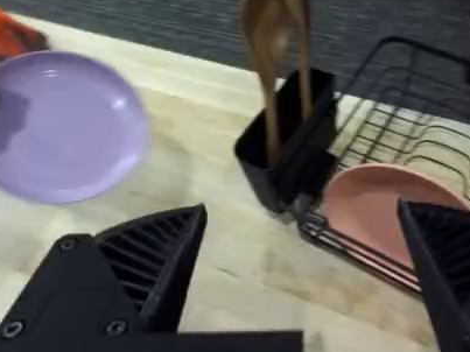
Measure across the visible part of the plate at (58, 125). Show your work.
Real span: about 16.7 cm
Edge pixels: (3, 190), (108, 65)
Span in the image = sqrt((108 - 3)^2 + (190 - 65)^2) = 163 px
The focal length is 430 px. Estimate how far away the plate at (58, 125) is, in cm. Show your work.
Depth = focal length * real span / span in the image = 430 * 16.7 / 163 = 44.1 cm
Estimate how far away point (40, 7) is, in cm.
230.9
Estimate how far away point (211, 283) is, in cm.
50.7
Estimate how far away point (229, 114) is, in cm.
64.8
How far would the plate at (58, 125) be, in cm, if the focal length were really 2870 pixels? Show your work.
Depth = focal length * real span / span in the image = 2870 * 16.7 / 163 = 294.0 cm
